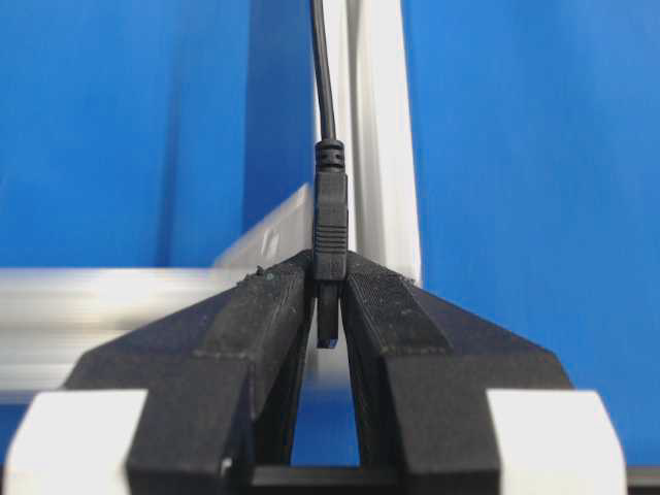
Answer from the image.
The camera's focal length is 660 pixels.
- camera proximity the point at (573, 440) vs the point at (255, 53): The point at (573, 440).
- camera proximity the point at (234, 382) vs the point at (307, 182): The point at (234, 382).
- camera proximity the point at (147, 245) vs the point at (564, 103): The point at (147, 245).
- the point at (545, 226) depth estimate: 22.5 cm.
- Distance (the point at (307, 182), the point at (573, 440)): 16.7 cm.
